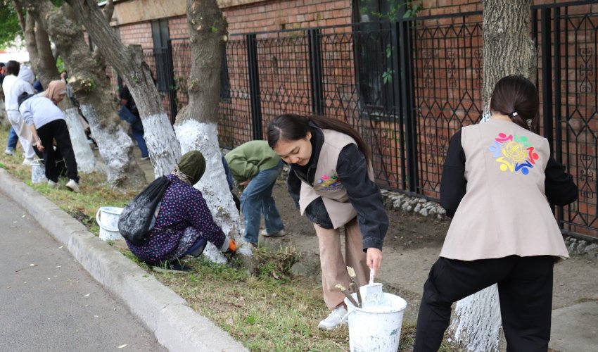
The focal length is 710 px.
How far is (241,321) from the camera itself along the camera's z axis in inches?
168

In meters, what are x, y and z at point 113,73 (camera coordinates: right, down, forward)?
(-4.82, -2.66, 18.44)

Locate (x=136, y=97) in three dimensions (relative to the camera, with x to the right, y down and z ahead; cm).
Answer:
(-158, -76, 687)

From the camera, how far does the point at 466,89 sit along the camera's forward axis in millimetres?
6988

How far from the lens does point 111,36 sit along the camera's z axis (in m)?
6.65

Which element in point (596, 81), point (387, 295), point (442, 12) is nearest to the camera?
point (387, 295)

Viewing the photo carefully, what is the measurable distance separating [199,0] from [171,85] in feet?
26.4

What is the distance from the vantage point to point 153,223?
5098mm

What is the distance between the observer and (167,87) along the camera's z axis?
45.1 feet

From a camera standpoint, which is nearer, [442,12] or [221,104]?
[442,12]

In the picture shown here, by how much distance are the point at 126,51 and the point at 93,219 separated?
6.02 ft

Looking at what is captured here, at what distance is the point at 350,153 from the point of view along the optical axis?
3.92 m

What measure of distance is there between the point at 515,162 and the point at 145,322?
279 cm

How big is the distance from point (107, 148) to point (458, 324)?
21.2ft

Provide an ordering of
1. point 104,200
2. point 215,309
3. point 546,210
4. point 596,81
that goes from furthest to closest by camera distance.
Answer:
point 104,200 → point 596,81 → point 215,309 → point 546,210

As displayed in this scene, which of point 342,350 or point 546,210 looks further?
point 342,350

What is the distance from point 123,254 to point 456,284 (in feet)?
11.3

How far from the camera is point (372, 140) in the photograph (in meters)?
8.48

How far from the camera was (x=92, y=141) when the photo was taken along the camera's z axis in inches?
575

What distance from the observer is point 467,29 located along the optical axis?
22.4ft

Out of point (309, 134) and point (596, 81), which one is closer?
point (309, 134)

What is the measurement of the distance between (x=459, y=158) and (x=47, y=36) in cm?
925

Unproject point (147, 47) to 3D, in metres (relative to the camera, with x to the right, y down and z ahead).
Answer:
(-3.28, -2.77, 15.31)
